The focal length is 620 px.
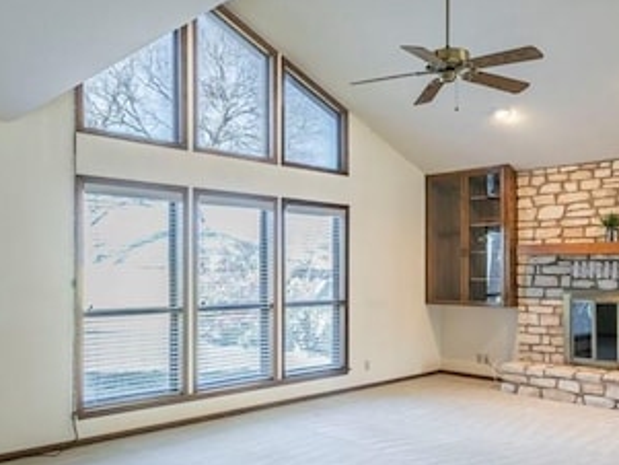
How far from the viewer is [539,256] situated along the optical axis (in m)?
7.02

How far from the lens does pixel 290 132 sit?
6.53m

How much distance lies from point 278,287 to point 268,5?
260cm

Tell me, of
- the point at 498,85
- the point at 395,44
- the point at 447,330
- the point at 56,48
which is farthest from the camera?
the point at 447,330

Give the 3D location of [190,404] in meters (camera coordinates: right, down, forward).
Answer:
(-1.05, 1.53, 5.41)

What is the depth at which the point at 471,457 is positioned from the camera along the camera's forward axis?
438cm

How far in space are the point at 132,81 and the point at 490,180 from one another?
4198 millimetres

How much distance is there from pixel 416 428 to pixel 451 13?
339 cm

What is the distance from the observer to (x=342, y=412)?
5801mm

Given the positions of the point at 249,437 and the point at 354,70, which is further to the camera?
the point at 354,70

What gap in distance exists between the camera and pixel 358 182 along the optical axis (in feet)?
23.3

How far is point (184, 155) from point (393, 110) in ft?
7.97

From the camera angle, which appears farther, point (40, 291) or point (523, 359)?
point (523, 359)

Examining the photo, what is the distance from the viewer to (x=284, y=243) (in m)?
6.30

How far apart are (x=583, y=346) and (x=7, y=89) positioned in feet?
19.5

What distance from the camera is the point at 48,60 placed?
3.34m

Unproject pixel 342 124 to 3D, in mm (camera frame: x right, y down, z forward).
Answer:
(374, -1172, 7036)

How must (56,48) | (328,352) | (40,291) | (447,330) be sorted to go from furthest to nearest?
(447,330), (328,352), (40,291), (56,48)

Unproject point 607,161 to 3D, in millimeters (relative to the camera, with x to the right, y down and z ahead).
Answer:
(3198, -737, 6674)

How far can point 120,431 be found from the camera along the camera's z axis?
4954mm

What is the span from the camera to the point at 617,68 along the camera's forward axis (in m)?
5.16

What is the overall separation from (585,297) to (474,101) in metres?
2.45
